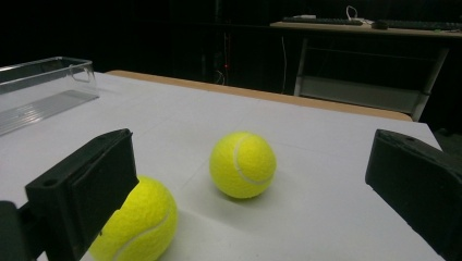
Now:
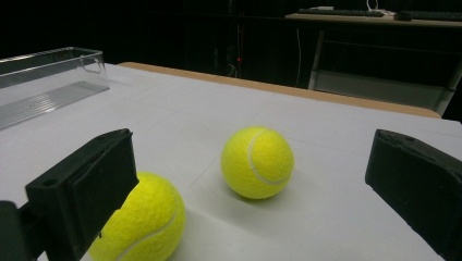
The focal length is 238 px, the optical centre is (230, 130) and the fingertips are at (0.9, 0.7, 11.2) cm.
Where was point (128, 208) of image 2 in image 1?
[125, 207]
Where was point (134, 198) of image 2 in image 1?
[131, 198]
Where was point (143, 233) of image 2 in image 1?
[140, 229]
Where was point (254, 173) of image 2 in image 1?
[240, 174]
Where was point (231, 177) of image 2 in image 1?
[219, 179]
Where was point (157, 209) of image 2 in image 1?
[152, 208]
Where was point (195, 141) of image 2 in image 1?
[185, 147]
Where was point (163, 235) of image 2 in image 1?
[158, 231]
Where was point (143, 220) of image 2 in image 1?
[140, 218]
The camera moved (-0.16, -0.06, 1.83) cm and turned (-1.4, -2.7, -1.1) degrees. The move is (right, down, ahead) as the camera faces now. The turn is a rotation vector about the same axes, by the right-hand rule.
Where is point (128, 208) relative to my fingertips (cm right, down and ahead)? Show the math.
Same point in image 1: (125, 207)
Lens distortion: small, but the parallax is too slight for a reliable depth
Depth ≈ 13.8 cm
Right of the camera = (x - centre x) · depth / focal length = (128 - 230) · 13.8 / 238 = -5.9 cm
Down from the camera = (y - centre y) · depth / focal length = (208 - 130) · 13.8 / 238 = 4.5 cm
From the fingertips = (right, down, depth) - fingertips = (-5.9, 4.5, 13.8) - (0.9, 0.7, 11.2) = (-6.8, 3.8, 2.6) cm
Would closing now pinch that exact spot? no
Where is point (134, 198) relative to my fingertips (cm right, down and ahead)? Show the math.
Same point in image 1: (131, 198)
Lens distortion: small
Corrected for the turn = (131, 198) rotated by (1.4, 2.7, 1.1) degrees = (143, 189)
Shift in x = 143 - 134 = 9 px, too small to triangulate
Depth ≈ 14.2 cm
Right of the camera = (x - centre x) · depth / focal length = (134 - 230) · 14.2 / 238 = -5.7 cm
Down from the camera = (y - centre y) · depth / focal length = (198 - 130) · 14.2 / 238 = 4.1 cm
From the fingertips = (right, down, depth) - fingertips = (-5.7, 4.1, 14.2) - (0.9, 0.7, 11.2) = (-6.6, 3.4, 3.0) cm
Would closing now pinch that exact spot? no
